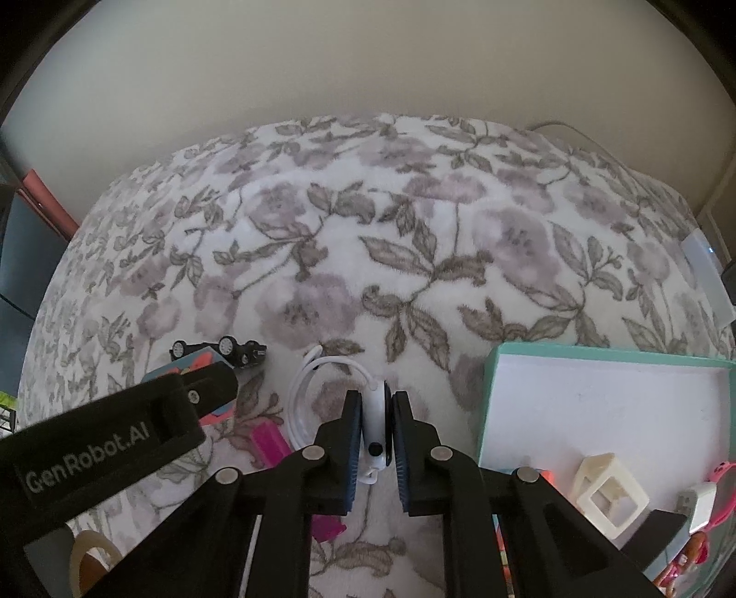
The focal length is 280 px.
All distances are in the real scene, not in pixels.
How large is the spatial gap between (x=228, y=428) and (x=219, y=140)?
1.478 feet

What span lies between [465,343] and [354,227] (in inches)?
4.81

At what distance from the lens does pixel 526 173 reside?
8.72 inches

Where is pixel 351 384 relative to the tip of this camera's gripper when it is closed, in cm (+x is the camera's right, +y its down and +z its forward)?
(-1.4, 0.0, 3.9)

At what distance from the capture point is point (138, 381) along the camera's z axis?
0.190 metres

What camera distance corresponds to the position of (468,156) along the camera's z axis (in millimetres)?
239

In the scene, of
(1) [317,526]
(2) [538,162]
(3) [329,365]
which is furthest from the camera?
(2) [538,162]

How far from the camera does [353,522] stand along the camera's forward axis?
0.134m

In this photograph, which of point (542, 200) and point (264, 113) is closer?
point (542, 200)

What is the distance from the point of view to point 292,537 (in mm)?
44

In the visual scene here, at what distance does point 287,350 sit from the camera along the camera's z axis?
0.182m

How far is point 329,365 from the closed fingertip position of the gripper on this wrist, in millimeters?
54

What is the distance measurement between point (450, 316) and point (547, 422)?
0.092m

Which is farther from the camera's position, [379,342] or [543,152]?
[543,152]

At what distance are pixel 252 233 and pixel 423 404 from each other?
0.658 ft

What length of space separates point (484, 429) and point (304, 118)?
16.64 inches

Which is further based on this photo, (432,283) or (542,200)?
(542,200)

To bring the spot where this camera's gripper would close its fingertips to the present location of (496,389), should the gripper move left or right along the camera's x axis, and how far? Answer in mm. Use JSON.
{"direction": "right", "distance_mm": 71}

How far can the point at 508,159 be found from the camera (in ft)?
0.760

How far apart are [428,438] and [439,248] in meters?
0.147

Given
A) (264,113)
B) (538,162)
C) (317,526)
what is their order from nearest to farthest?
1. (317,526)
2. (538,162)
3. (264,113)

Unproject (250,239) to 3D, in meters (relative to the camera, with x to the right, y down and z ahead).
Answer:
(-0.108, -0.075, 0.226)

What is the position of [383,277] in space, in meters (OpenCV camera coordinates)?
(0.008, -0.032, 0.192)

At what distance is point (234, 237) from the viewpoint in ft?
0.759

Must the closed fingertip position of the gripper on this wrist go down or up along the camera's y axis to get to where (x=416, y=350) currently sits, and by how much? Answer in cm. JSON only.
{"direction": "up", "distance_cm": 2.1}

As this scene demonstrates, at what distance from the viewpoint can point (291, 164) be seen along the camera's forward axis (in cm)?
26.9

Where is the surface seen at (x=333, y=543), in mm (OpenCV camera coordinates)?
(-23, 130, 129)
